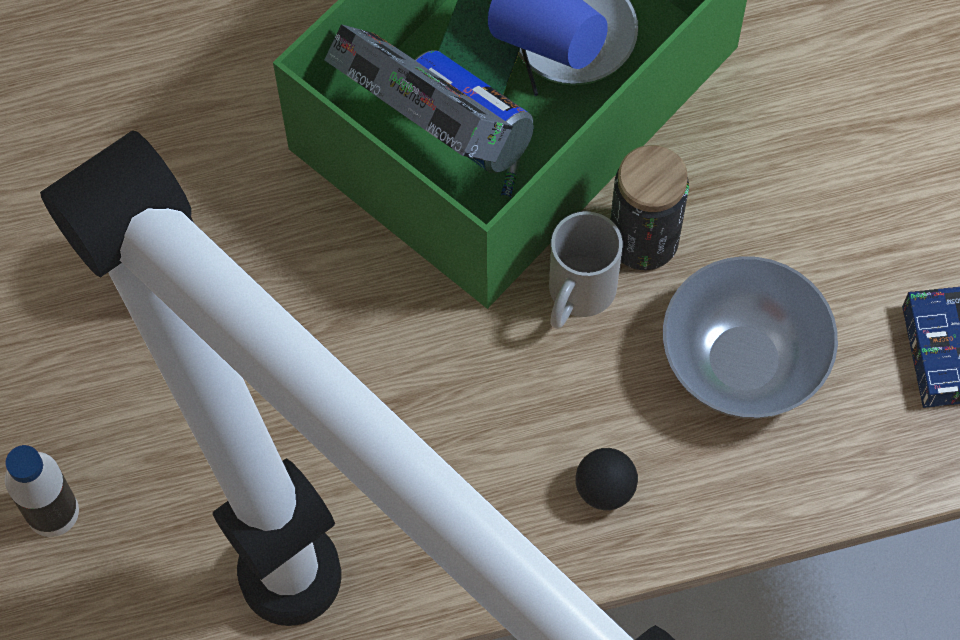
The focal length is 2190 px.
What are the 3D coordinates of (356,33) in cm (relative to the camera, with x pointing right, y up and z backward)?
(-11.4, 26.4, -202.1)

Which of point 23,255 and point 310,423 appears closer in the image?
point 310,423

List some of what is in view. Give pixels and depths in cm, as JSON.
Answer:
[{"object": "bowl", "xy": [750, 337], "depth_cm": 207.1}, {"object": "ball", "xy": [606, 479], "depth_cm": 196.2}]

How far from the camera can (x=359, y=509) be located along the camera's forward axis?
2010 mm

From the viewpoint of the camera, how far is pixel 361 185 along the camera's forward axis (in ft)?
6.83

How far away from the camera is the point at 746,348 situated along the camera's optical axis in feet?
6.78

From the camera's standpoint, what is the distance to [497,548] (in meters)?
1.44

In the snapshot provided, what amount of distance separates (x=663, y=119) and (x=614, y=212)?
162mm

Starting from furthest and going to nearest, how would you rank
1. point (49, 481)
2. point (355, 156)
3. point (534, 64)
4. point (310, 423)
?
1. point (534, 64)
2. point (355, 156)
3. point (49, 481)
4. point (310, 423)

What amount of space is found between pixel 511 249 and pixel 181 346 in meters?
0.51

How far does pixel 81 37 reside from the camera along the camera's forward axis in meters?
2.21

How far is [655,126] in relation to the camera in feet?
7.04

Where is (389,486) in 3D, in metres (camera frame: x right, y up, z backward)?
(-0.059, -0.109, -1.442)

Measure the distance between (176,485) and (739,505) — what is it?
517 millimetres

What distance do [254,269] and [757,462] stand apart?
1.680 feet

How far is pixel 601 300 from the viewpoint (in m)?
2.06

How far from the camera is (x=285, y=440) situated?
2.04 m

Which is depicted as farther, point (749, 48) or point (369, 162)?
point (749, 48)
